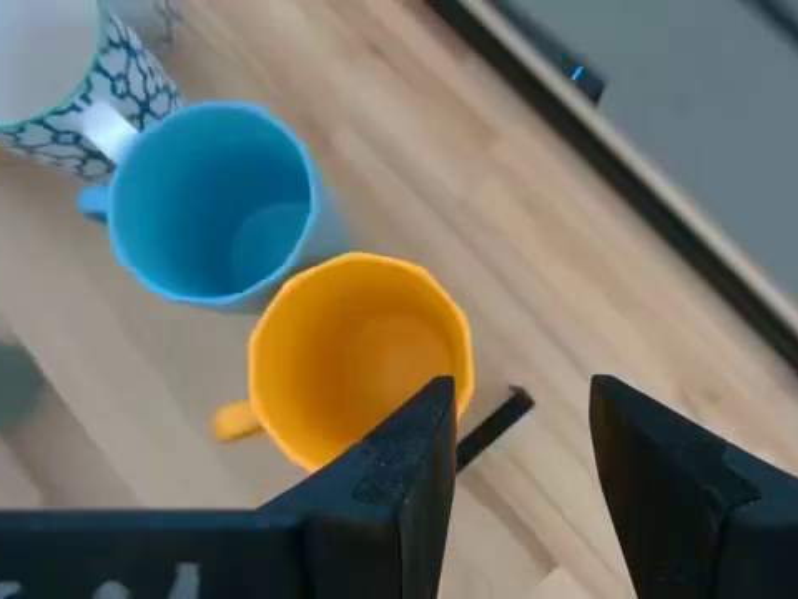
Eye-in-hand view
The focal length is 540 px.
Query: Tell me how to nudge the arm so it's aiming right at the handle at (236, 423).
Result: left by 11.2 centimeters, then down by 7.2 centimeters
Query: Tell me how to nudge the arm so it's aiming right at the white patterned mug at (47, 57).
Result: left by 20.0 centimeters, then up by 7.2 centimeters
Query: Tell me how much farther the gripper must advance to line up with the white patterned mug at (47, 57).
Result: 16.0 centimeters
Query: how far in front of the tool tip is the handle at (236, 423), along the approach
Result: 9.7 centimeters
